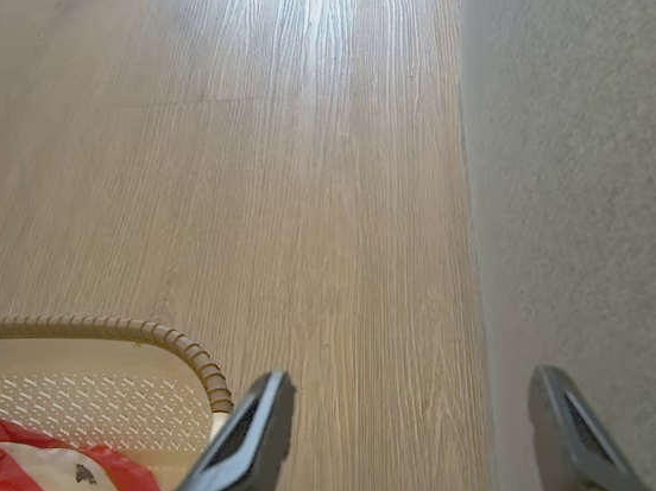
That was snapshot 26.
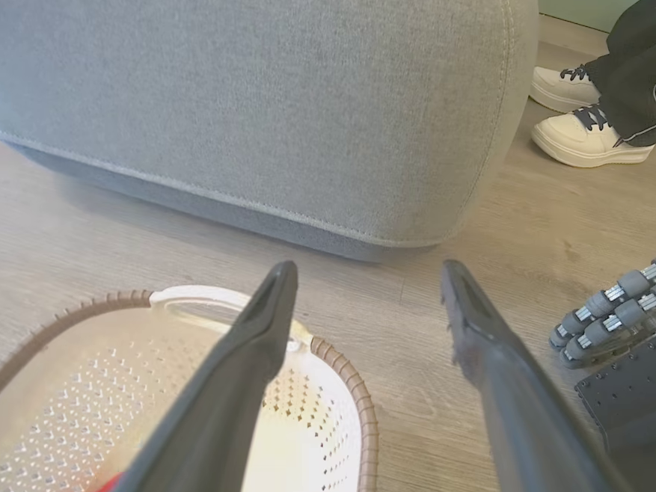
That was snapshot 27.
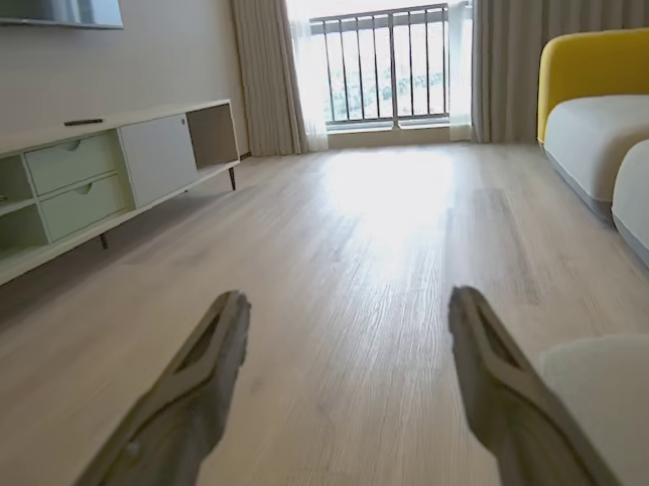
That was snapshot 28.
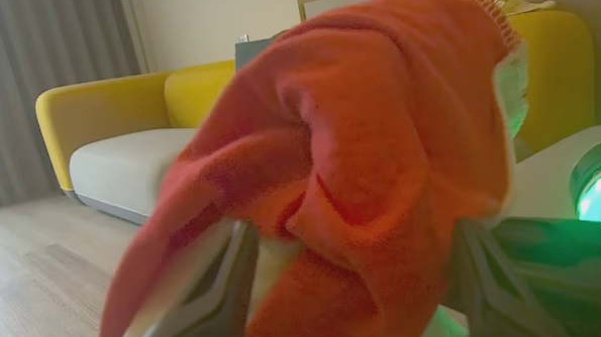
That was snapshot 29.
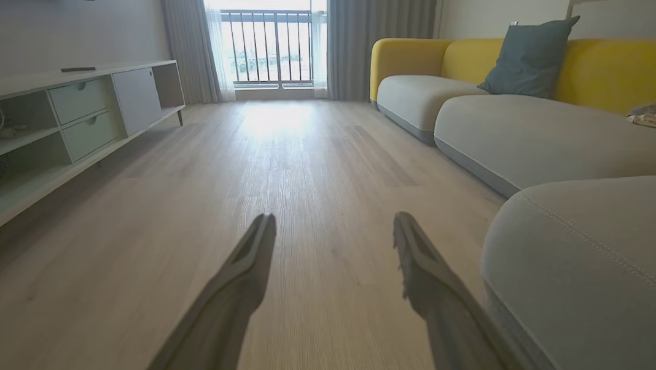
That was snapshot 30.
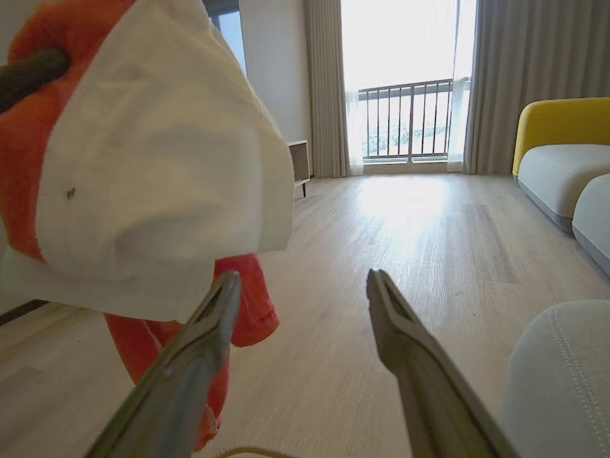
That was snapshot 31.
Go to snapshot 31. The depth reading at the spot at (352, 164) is 362 cm.
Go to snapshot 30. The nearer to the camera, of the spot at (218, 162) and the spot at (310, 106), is the spot at (218, 162).
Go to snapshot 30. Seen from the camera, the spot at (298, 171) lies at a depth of 155 cm.
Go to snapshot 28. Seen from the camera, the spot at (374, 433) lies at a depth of 89 cm.
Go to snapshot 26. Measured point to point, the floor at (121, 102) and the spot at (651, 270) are 64 cm apart.
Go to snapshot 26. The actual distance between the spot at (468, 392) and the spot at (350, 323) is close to 11 cm.
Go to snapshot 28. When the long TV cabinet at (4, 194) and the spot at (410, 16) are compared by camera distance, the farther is the spot at (410, 16).
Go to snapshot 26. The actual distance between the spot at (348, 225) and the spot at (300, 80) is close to 20 cm.
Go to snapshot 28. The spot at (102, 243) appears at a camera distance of 210 cm.
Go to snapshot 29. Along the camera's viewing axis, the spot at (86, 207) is 279 cm out.
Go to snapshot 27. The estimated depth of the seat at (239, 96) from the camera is 29 cm.
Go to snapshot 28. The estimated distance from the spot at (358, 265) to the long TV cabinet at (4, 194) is 108 cm.
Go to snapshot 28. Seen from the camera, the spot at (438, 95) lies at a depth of 355 cm.
